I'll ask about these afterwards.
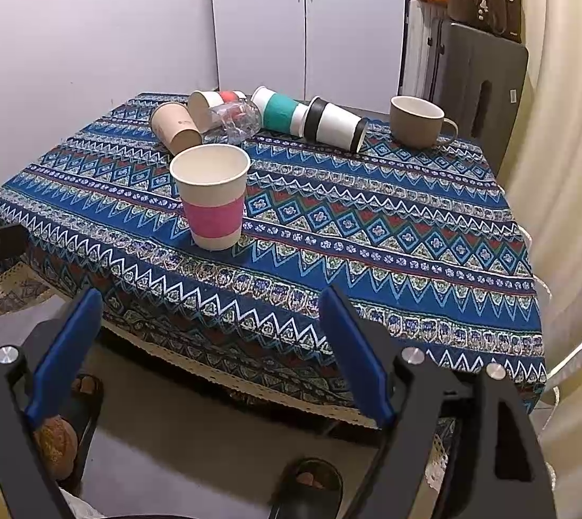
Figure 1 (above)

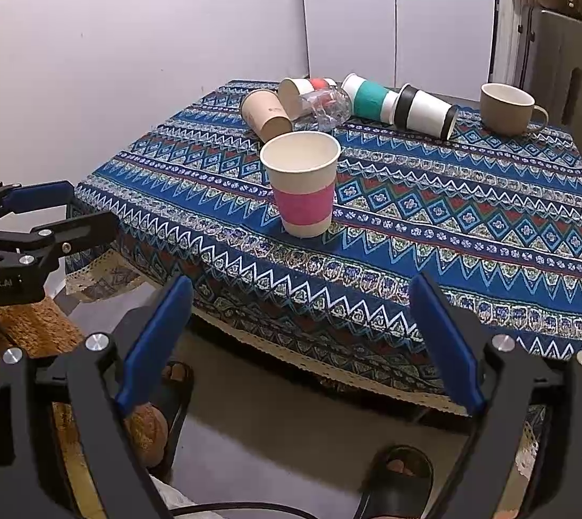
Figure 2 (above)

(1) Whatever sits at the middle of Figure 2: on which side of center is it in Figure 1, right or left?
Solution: left
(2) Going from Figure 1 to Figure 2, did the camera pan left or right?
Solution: left
